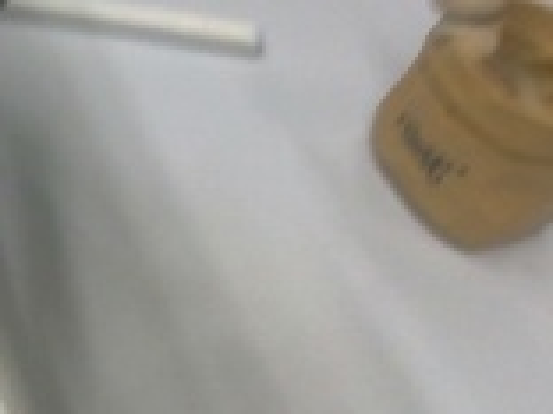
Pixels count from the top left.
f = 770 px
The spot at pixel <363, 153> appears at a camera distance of 13.9 inches.
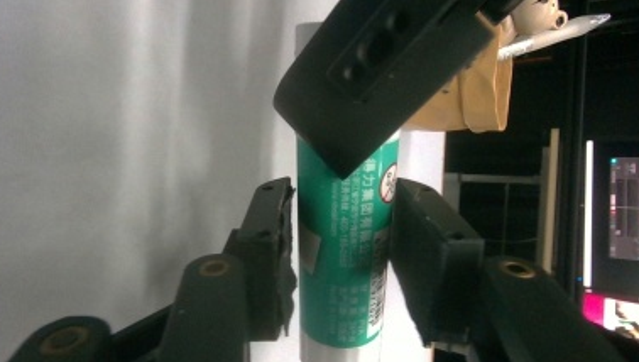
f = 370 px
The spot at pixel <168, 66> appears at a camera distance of 4.5 inches.
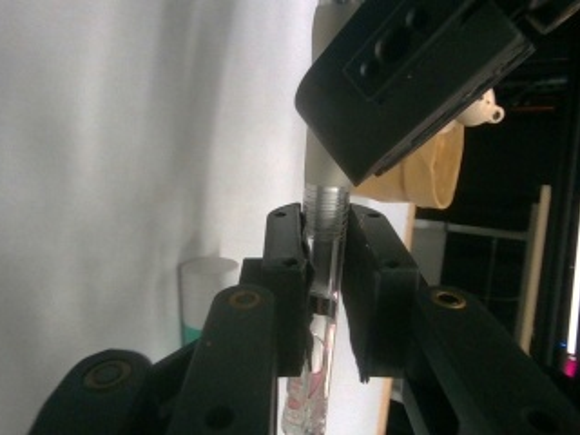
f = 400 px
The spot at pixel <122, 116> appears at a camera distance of 5.8 inches.
